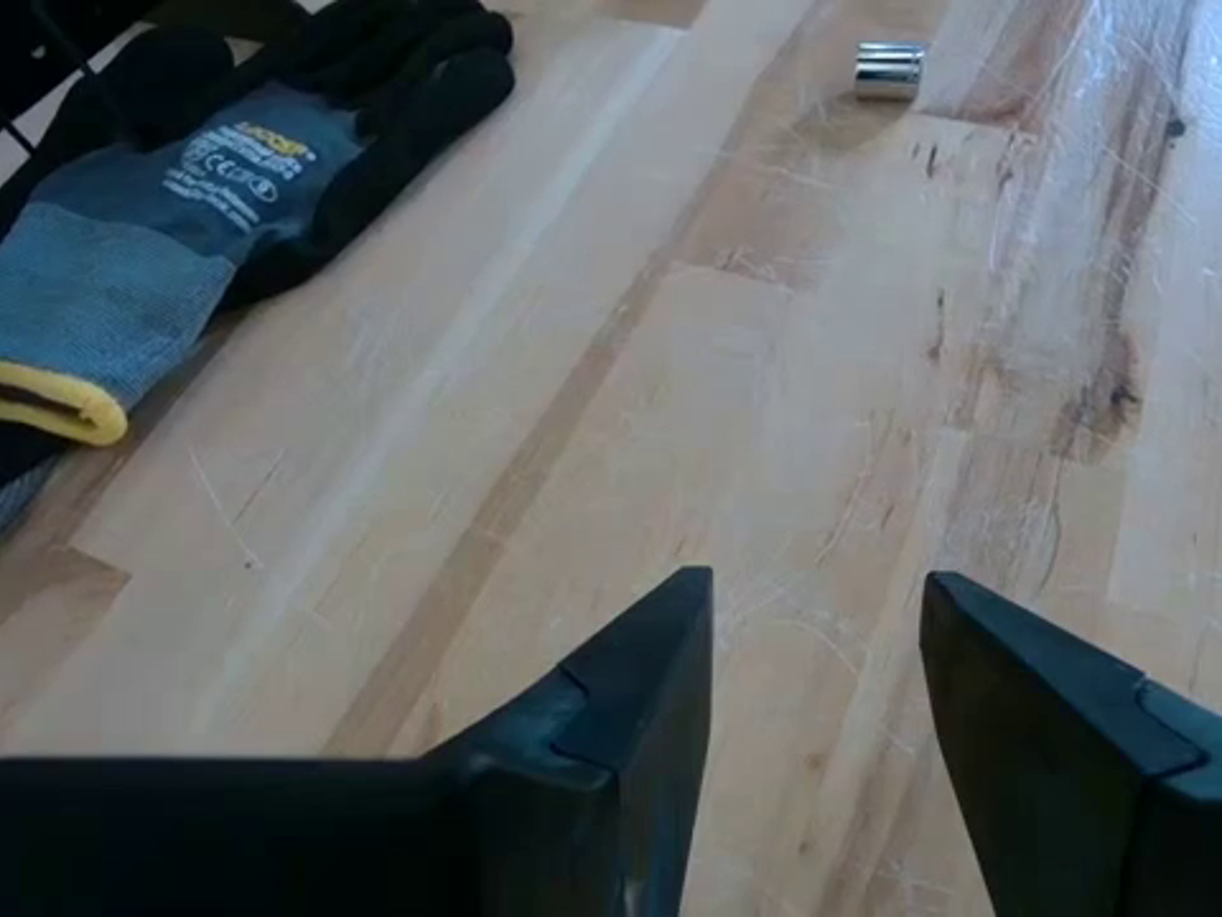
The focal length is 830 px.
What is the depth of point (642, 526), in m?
0.199
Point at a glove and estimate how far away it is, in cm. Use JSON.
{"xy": [194, 220], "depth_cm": 24.3}
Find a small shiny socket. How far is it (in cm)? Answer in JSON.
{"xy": [892, 62], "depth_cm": 26.8}
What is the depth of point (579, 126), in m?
0.281
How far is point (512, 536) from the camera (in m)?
0.201
